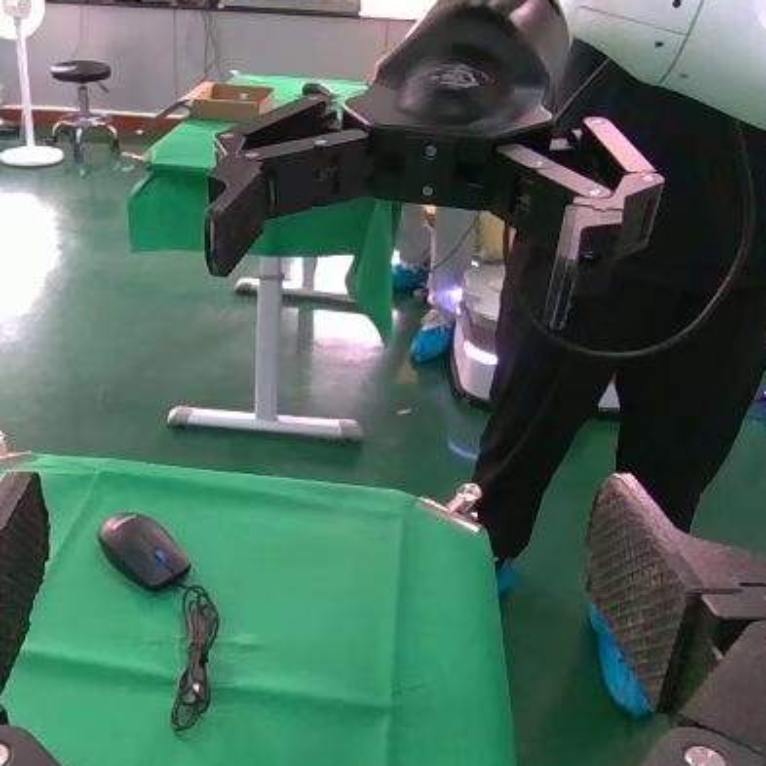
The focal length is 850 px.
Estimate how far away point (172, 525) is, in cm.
88.6
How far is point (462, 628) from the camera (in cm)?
78.3
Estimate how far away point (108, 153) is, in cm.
480.1
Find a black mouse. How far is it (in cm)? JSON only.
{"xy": [141, 552], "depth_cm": 81.4}
